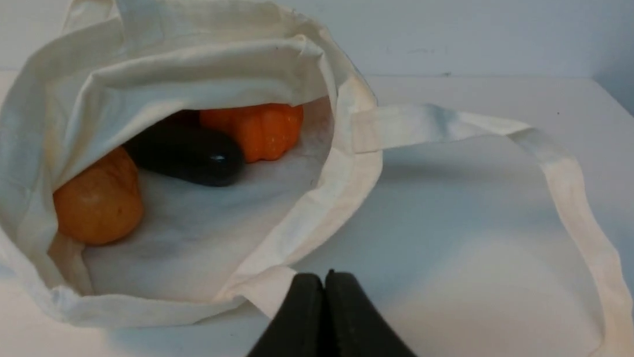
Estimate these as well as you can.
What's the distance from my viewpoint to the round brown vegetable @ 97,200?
approx. 31.5 centimetres
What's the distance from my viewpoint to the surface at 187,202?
approx. 37.8 centimetres
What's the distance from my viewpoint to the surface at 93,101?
approx. 30.2 centimetres
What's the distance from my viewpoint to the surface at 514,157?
approx. 45.9 centimetres
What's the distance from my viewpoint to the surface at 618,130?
approx. 50.9 centimetres
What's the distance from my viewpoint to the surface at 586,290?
approx. 33.4 centimetres
